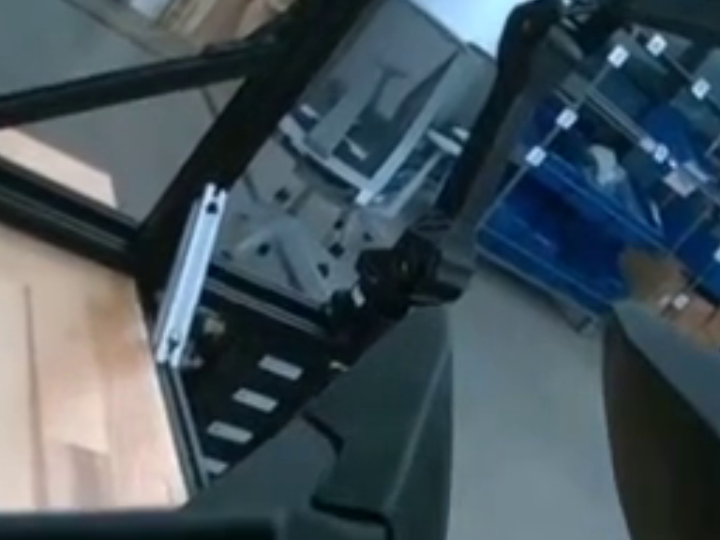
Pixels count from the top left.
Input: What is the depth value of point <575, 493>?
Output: 364.7 centimeters
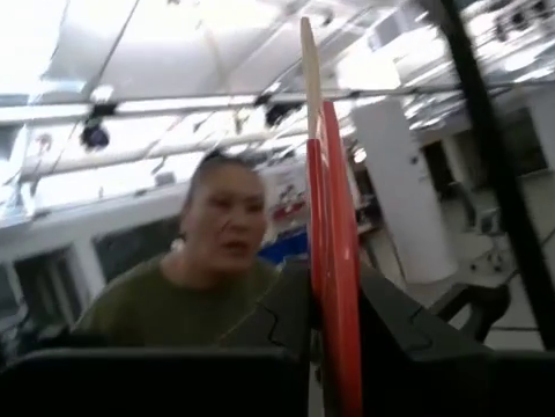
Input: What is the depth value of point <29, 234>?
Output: 405.2 centimeters
